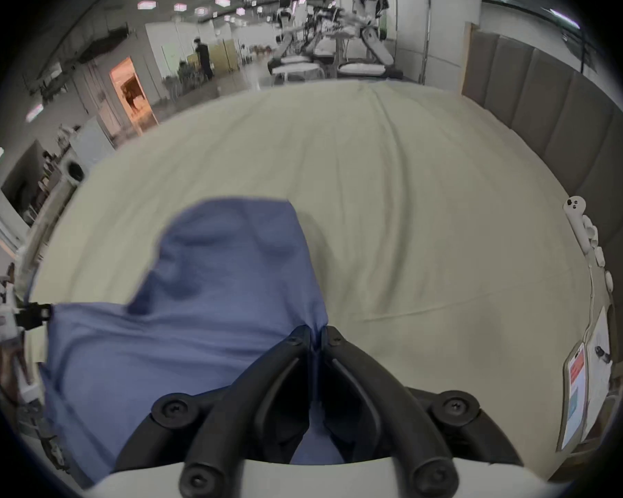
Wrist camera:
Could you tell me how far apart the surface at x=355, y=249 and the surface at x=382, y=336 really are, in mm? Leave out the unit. 75
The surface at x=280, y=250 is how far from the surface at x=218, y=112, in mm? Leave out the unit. 547
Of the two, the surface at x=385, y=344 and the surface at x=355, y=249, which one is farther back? surface at x=355, y=249
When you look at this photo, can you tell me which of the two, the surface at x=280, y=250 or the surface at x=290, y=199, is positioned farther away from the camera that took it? surface at x=290, y=199
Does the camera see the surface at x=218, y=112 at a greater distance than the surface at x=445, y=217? yep
